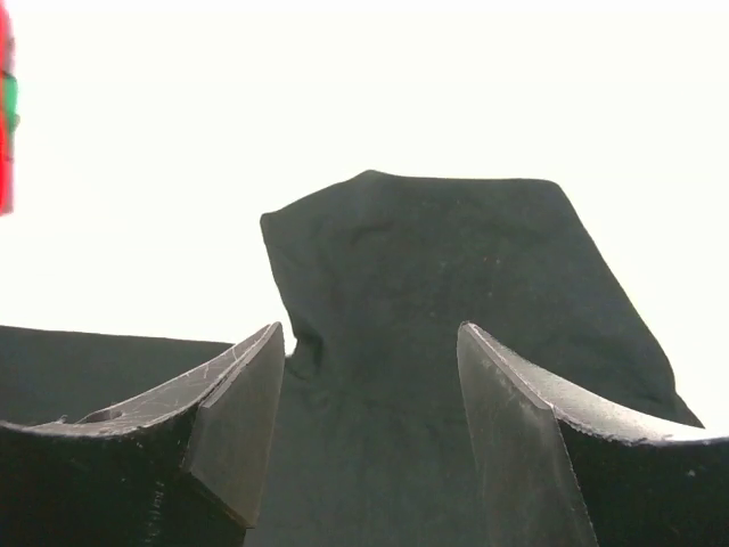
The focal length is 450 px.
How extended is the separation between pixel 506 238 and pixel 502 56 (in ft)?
0.381

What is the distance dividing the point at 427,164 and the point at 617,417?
0.230 metres

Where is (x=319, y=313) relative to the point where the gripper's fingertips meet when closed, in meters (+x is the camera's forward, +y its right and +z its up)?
(0.143, -0.034, -0.004)

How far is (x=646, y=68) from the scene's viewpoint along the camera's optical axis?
26.1 cm

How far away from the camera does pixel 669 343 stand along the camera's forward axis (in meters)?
0.250

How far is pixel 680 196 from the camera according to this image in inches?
9.97

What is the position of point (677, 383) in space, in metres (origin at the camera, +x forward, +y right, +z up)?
(0.248, 0.170, -0.058)

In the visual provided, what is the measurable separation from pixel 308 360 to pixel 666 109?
0.265 m

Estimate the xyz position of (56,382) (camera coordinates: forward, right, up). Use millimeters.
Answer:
(339, -243, -78)

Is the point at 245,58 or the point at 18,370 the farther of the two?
the point at 18,370

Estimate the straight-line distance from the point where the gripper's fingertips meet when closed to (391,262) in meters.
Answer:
0.140

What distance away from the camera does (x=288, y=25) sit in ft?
1.030

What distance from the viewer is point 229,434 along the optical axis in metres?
0.097

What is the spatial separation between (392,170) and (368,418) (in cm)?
16.0

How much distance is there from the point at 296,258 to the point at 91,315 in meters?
0.172

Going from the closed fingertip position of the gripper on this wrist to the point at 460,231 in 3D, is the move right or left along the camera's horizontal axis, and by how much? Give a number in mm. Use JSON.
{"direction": "right", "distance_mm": 55}

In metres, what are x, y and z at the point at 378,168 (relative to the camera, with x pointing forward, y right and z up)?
(0.293, 0.003, 0.073)

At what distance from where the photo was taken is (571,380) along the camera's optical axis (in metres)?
0.259

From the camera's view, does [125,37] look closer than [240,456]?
No

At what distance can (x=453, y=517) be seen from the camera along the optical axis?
0.881ft

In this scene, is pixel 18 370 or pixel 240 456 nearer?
pixel 240 456

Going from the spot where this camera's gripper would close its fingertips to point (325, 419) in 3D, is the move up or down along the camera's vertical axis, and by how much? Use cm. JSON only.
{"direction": "down", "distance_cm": 7.2}

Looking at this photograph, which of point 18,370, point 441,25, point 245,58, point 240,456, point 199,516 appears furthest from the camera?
point 18,370

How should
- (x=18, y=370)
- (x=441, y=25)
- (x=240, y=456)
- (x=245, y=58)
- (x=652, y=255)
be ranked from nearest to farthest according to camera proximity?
1. (x=240, y=456)
2. (x=652, y=255)
3. (x=441, y=25)
4. (x=245, y=58)
5. (x=18, y=370)

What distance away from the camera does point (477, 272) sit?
0.900 ft

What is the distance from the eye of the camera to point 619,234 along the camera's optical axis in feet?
0.848

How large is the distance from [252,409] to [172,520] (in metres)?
0.042
